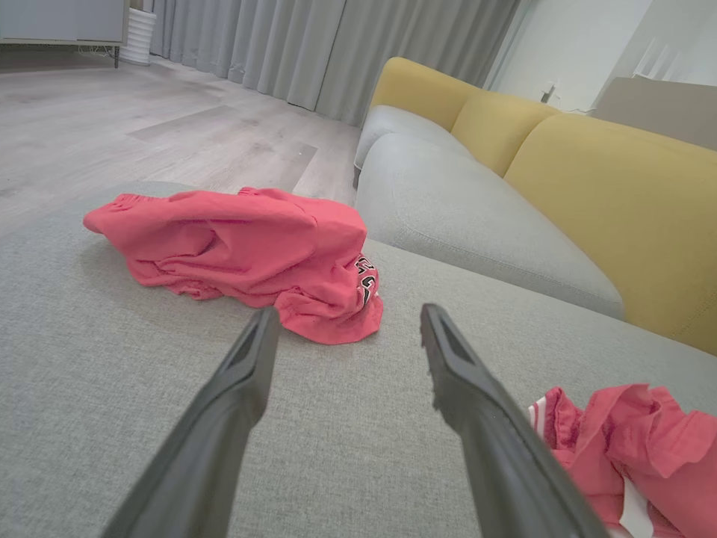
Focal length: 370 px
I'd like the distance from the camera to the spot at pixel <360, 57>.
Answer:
The depth is 343.5 cm.
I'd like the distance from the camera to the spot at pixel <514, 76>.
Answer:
The depth is 280.6 cm.
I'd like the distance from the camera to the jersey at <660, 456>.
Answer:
The depth is 20.3 cm.
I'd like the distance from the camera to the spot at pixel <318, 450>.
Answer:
The depth is 20.2 cm.
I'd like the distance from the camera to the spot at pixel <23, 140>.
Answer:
The depth is 117.8 cm.
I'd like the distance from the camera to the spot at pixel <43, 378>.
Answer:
The depth is 18.6 cm.
